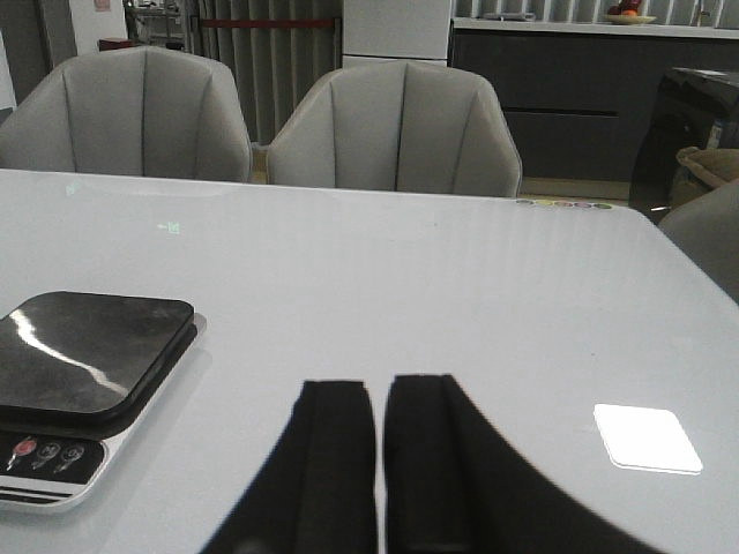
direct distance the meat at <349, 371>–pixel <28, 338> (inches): can't see any meat
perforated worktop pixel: not in frame
